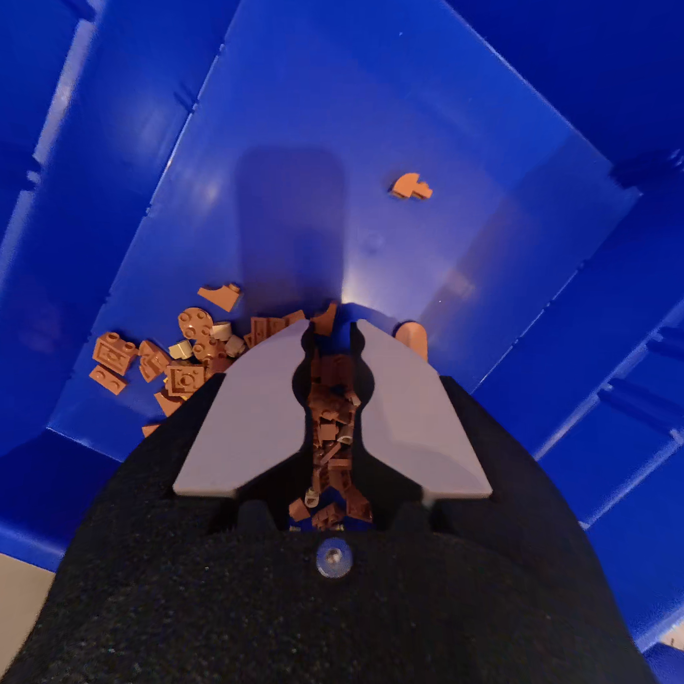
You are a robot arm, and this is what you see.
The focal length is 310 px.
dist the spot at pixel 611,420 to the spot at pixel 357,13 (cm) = 17.7
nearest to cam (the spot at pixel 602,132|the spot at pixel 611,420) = spot at pixel 611,420
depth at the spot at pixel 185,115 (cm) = 12.3
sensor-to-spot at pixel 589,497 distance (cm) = 10.4
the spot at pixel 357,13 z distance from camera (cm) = 11.9
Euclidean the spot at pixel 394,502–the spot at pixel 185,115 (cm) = 15.7
